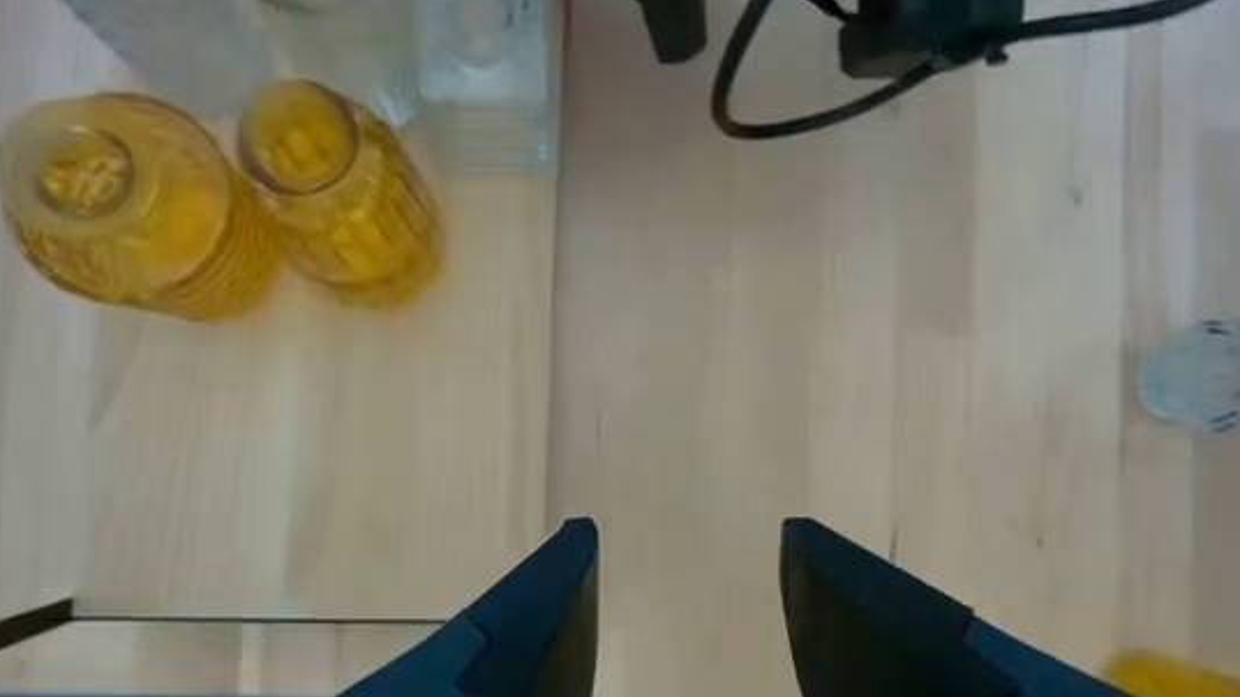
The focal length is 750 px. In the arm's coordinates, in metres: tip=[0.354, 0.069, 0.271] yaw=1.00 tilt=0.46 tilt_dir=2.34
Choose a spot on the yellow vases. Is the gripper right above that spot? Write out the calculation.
Yellow vases: pixel (220, 204)
Going straight down, the gripper lands at: (580, 507)
Offset right in the picture ≈ -0.130 m
Offset up in the picture ≈ 0.106 m
Picture right, in the arm's axes = (cos(yaw), sin(yaw)) = (cos(1.00), sin(1.00)) = (0.540, 0.841)
Picture up, in the arm's axes = (-sin(yaw), cos(yaw)) = (-0.841, 0.540)
Move = offset right × picture right + offset up × picture up = -0.130 × (0.540, 0.841) + 0.106 × (-0.841, 0.540) = (-0.159, -0.052) m
Target = tip + move = (0.354, 0.069) + (-0.159, -0.052) = (0.195, 0.017) m
Length of the move = √((-0.159)² + (-0.052)²) = 0.167 m
Lined up (within 0.02 m)? 0.167 ≥ 0.02, so no
